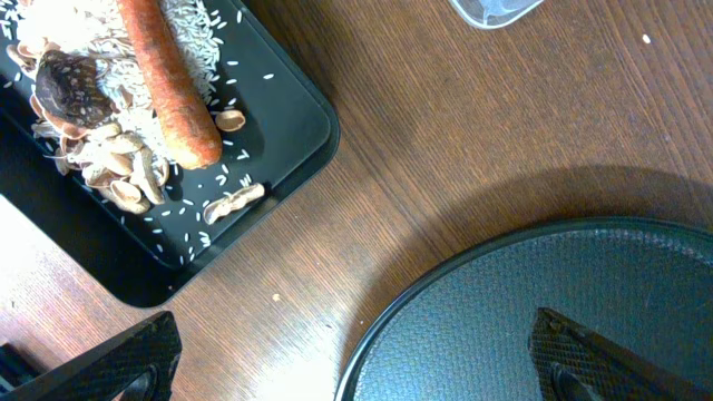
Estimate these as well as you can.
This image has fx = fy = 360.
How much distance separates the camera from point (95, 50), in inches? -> 8.5 in
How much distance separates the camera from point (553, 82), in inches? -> 9.0 in
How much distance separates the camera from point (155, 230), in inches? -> 10.3 in
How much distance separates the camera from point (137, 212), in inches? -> 10.0 in
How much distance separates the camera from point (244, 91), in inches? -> 9.2 in
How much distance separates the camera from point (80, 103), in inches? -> 8.2 in
